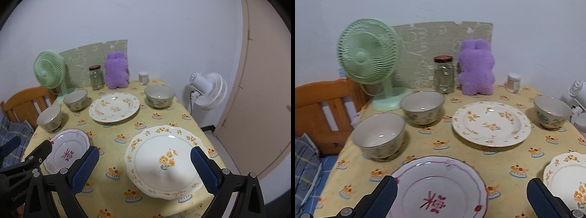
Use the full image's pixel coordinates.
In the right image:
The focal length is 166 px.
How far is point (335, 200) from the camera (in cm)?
24.7
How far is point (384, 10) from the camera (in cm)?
47.0
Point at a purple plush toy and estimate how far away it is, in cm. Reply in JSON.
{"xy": [476, 68], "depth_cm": 57.7}
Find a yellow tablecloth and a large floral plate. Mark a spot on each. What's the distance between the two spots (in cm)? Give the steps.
Yellow tablecloth: at (495, 158), depth ≈ 36.4 cm
Large floral plate: at (491, 123), depth ≈ 46.7 cm
Gap in the image plane ≈ 8.4 cm
Depth gap = 46.7 - 36.4 = 10.3 cm
Total distance = √(gap in the image plane² + depth gap²) = √(8.4² + 10.3²) = 13.3 cm
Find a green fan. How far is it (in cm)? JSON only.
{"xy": [368, 61], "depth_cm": 38.8}
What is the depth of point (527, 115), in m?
0.513
